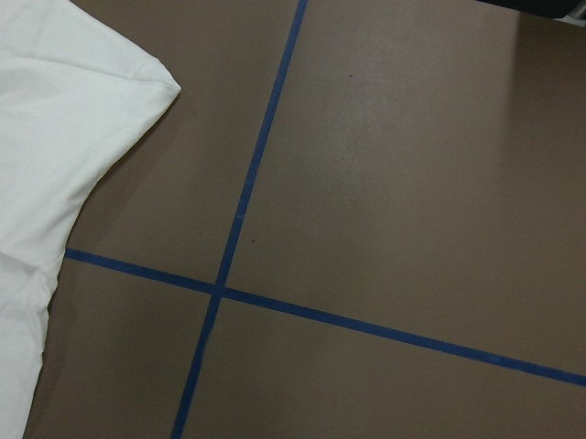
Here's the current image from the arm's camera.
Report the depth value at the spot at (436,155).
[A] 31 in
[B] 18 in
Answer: B
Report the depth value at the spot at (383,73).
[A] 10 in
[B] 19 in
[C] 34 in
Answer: B
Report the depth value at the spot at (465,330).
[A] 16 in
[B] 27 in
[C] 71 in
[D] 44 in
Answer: A
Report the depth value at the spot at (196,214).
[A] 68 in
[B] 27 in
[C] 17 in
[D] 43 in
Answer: C
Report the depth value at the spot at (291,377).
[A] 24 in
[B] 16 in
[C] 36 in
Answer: B
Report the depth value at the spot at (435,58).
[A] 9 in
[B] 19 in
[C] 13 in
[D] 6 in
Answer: B
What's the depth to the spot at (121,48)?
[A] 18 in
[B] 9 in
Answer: A
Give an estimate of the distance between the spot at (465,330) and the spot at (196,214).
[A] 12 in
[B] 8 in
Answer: A
